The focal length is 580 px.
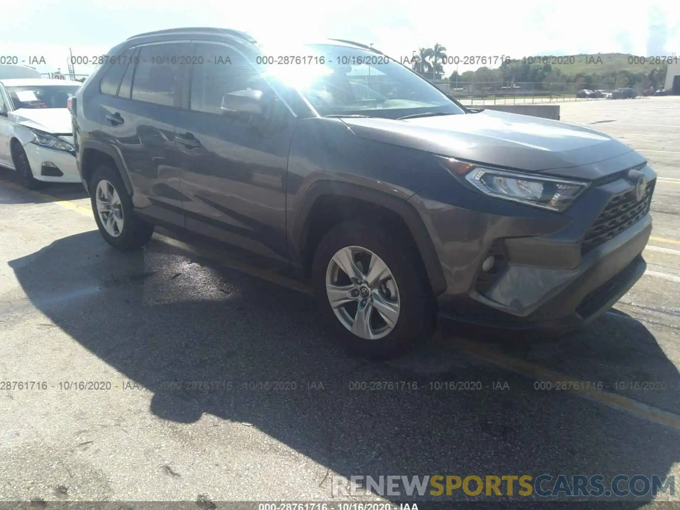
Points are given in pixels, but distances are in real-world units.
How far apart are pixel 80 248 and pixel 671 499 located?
5376 mm

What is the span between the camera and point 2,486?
8.42 ft

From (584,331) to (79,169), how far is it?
4901mm

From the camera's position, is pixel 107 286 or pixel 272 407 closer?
pixel 272 407

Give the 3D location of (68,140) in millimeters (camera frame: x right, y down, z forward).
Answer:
(-3870, -1631, 8309)

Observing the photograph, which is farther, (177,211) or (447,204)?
(177,211)

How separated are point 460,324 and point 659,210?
5073mm

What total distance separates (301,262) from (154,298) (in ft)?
4.98

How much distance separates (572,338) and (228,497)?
2.32m

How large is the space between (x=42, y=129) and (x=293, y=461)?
7.49 meters

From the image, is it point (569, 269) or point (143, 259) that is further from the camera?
point (143, 259)

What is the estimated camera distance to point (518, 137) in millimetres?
3162

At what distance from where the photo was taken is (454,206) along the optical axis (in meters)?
2.82

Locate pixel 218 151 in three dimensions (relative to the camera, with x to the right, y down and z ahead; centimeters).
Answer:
(-83, -71, 399)

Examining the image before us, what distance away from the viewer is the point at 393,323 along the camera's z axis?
10.6 ft

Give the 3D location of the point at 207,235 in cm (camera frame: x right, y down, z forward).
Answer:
(-100, -15, 438)

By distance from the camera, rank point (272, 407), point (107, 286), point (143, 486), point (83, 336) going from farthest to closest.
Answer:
point (107, 286)
point (83, 336)
point (272, 407)
point (143, 486)

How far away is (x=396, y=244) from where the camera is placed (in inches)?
123

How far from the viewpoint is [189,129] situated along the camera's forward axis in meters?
4.25

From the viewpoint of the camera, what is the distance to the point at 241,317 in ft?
13.7

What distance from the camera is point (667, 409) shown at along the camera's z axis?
2971mm

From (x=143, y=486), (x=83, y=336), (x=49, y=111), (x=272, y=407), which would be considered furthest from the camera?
(x=49, y=111)

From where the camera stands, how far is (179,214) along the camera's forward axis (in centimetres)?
458
